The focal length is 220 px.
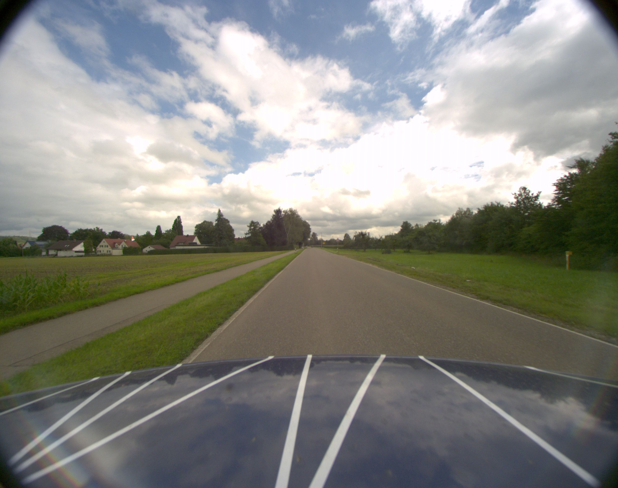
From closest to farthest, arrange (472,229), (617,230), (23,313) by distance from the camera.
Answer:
(23,313) < (617,230) < (472,229)

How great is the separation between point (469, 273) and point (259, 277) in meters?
10.9

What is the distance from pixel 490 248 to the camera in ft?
131

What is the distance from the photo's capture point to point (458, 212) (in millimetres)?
57622

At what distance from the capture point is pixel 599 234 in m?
15.1

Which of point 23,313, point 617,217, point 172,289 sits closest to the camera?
point 23,313

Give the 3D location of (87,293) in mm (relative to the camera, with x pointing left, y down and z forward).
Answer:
(9507, 1996, 9251)

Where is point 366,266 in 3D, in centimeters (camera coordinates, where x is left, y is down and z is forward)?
(-440, 154, 1694)

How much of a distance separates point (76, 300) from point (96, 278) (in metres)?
13.9

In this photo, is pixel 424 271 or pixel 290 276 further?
pixel 424 271

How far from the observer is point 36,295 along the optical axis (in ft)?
28.9

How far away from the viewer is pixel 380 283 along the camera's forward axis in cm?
933

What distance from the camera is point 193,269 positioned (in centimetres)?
2194

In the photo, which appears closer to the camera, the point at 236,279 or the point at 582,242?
the point at 236,279

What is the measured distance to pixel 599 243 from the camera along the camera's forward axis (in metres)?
17.4

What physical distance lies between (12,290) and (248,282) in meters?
8.35

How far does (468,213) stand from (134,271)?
230 ft

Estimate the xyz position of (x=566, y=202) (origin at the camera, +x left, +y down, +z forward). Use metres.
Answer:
(-25.83, -4.39, 21.87)

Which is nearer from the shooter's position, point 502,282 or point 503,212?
point 502,282

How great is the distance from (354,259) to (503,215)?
30864 mm

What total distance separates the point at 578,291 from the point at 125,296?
16536 millimetres

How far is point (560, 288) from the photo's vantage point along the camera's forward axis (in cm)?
744

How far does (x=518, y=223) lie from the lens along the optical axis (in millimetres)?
36766
